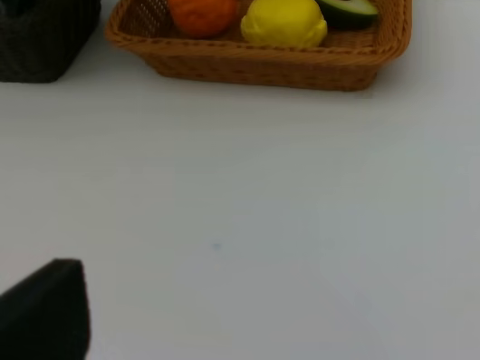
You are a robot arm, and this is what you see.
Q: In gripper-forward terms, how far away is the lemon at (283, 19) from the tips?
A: Approximately 43.8 centimetres.
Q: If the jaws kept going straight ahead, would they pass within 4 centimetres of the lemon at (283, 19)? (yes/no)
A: Yes.
